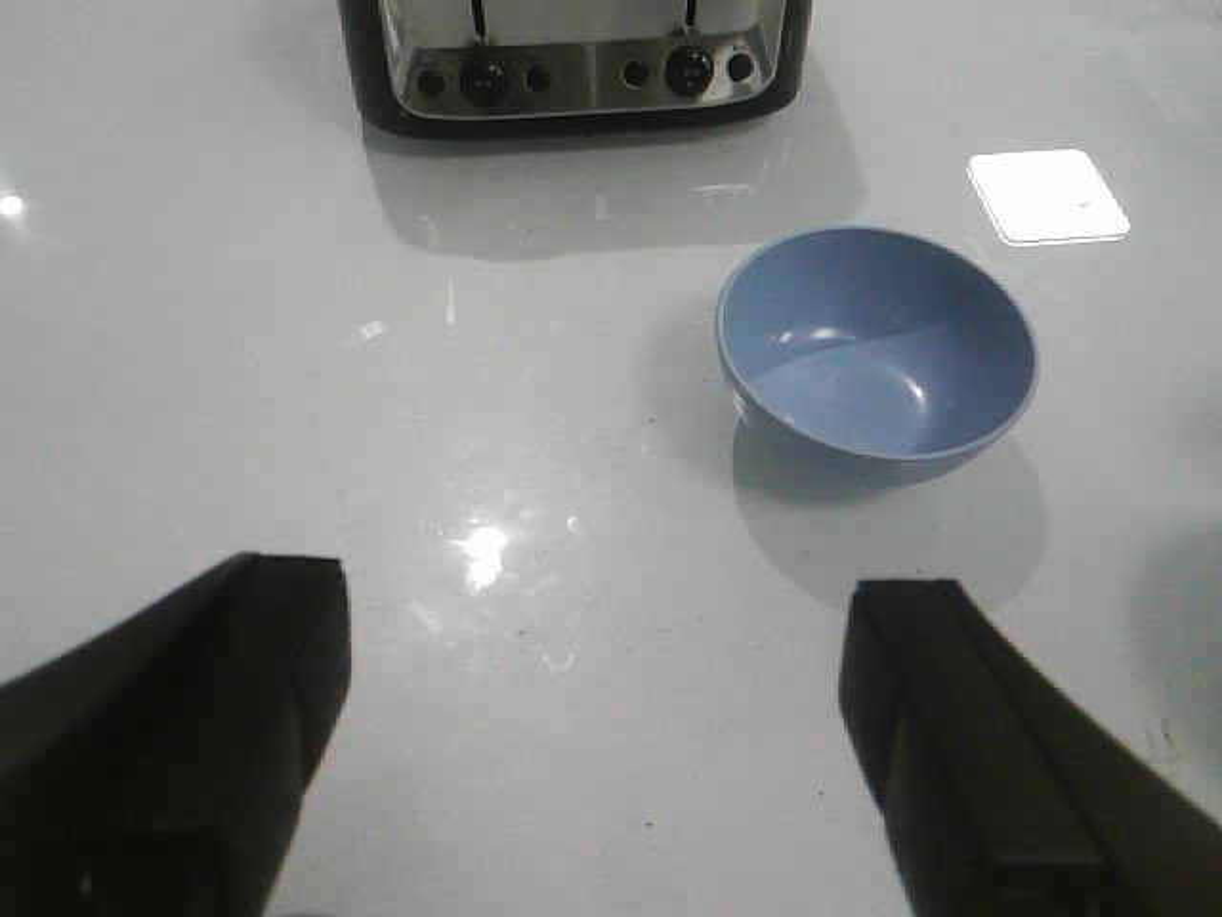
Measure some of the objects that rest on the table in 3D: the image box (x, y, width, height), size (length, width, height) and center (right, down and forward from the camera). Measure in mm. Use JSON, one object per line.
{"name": "blue bowl", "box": [716, 227, 321, 258], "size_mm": [133, 131, 57], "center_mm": [113, -38, 423]}

